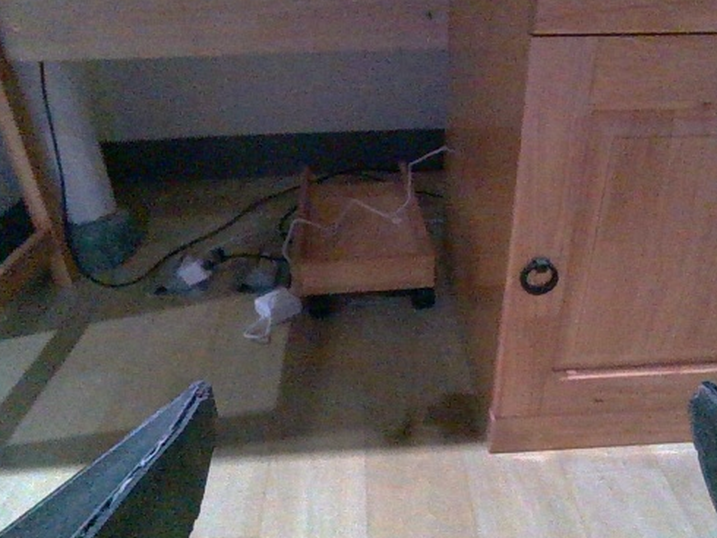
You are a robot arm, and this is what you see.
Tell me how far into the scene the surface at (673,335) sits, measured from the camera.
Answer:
That's 67.3 centimetres.
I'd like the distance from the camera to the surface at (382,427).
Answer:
Approximately 84.2 centimetres.
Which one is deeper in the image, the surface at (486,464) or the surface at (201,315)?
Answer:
The surface at (201,315) is deeper.
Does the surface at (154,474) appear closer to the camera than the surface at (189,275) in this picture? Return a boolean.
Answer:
True
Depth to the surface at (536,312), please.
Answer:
Roughly 66.0 centimetres from the viewpoint.
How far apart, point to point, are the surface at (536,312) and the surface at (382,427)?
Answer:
About 30.7 centimetres apart.
